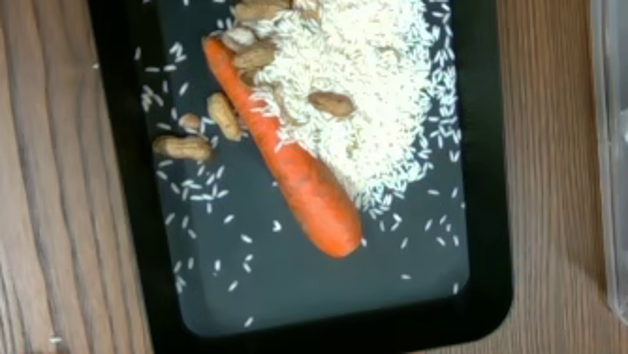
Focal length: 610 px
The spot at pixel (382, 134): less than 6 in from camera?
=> nope
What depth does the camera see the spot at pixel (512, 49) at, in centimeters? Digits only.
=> 33.2
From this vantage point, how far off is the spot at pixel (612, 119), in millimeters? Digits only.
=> 337
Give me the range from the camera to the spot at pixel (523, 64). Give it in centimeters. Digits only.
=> 33.4
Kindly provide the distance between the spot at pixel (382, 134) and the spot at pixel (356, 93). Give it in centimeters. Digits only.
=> 2.8
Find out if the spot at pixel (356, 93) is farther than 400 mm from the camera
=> nope
